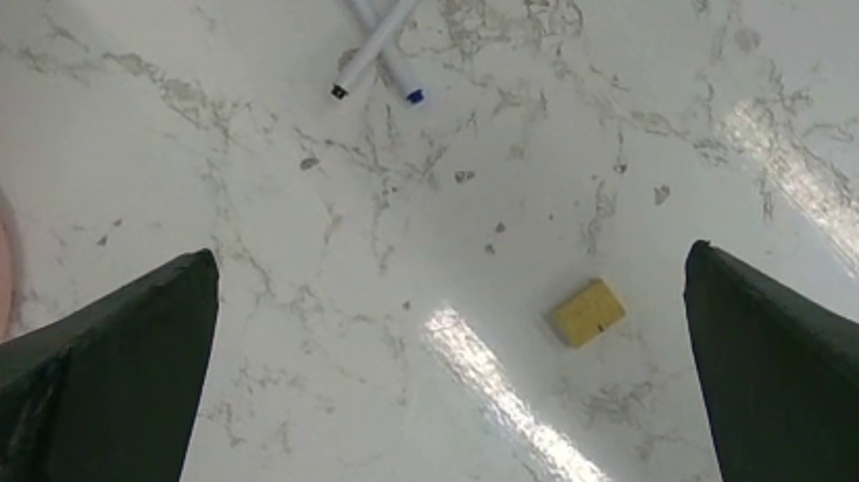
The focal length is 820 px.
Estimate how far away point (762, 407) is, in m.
0.111
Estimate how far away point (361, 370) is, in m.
0.436
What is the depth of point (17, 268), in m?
0.459
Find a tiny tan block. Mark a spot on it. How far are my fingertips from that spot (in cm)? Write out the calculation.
Where the fingertips would meet: at (447, 266), depth ≈ 14.9 cm
Tiny tan block: at (591, 311), depth ≈ 41.6 cm
Forward = object depth - fingertip depth = 41.6 - 14.9 = 26.7 cm
Right of the fingertips ≈ 7.0 cm
Down from the fingertips ≈ 5.7 cm
Total distance = √(forward² + right² + down²) = √(26.7² + 7.0² + 5.7²) = 28.2 cm
